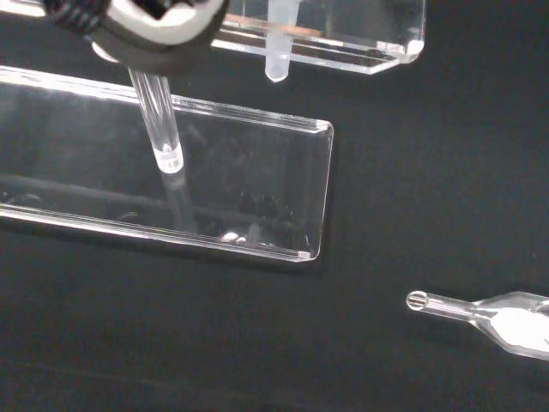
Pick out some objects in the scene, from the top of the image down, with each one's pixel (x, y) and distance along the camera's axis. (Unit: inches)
- clear plastic tray: [371, 37], 6.0 in
- translucent plastic tube: [279, 45], 6.1 in
- clear plastic tray: [76, 154], 12.9 in
- clear glass flask: [518, 322], 12.1 in

